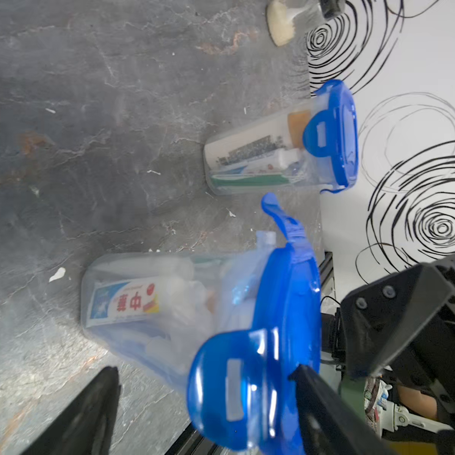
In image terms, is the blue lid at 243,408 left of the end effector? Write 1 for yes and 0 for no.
0
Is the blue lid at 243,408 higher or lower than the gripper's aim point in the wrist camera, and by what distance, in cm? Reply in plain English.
You need 0.5 centimeters down.
